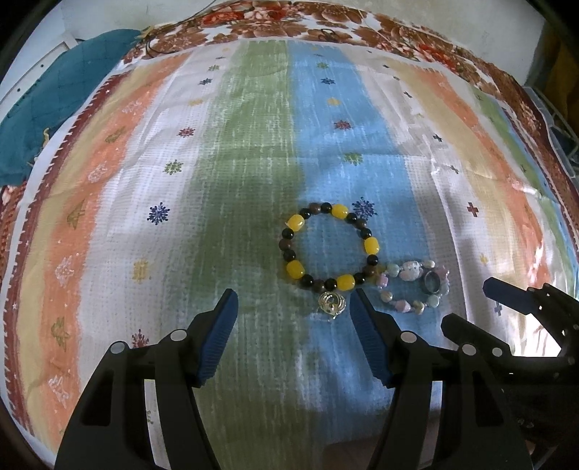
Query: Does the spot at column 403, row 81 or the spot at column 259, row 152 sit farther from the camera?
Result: spot at column 403, row 81
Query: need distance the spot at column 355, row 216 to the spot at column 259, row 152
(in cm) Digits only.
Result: 11.5
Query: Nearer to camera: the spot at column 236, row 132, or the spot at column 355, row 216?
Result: spot at column 355, row 216
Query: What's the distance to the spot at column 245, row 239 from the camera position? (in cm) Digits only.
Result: 17.5
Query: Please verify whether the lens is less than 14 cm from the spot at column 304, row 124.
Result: No.
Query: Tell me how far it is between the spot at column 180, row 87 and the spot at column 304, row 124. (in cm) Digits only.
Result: 22.5
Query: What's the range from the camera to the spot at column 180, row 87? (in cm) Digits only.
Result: 26.1
